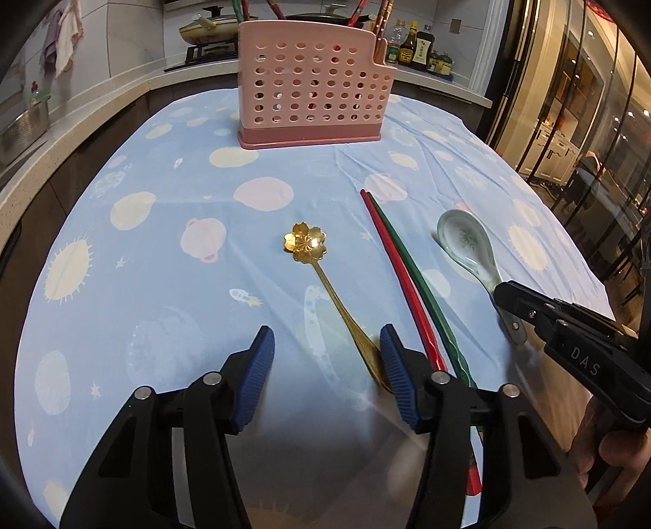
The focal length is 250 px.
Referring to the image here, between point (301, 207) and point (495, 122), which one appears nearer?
point (301, 207)

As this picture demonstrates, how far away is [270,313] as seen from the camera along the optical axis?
133 millimetres

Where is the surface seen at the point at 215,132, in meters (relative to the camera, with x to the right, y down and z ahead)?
(-0.145, -0.173, 0.272)

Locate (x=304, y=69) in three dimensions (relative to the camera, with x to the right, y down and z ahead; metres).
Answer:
(-0.022, -0.195, 0.195)

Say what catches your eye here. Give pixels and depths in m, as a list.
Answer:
- gold flower-bowl spoon (310, 245): 0.162 m
- pink perforated utensil holder (314, 94): 0.225 m
- blue patterned tablecloth (163, 265): 0.142 m
- green chopstick (420, 281): 0.157 m

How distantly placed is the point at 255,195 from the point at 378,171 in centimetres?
12.8

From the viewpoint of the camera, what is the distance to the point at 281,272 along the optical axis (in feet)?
0.495

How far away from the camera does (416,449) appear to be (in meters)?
0.093

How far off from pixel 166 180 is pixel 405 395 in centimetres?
25.5

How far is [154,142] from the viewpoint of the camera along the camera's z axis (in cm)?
25.4

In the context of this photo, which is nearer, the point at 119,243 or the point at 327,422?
the point at 327,422

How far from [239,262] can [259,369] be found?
0.077 meters

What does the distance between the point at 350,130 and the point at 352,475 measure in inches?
12.77

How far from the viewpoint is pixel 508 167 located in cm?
35.7

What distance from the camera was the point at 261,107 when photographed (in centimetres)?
22.1

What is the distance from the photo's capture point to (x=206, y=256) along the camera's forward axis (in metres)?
0.151

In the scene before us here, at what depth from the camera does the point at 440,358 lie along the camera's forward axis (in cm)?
12.4

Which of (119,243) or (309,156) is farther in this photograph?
(309,156)
